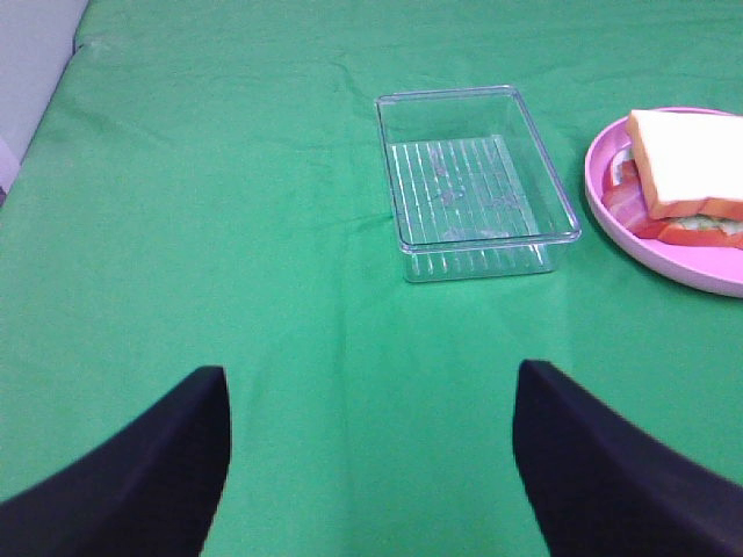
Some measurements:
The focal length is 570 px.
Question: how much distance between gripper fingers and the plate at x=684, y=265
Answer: 37.8 cm

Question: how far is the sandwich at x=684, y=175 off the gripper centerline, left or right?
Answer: Right 24.7 cm

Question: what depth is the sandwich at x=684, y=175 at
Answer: 44.5 cm

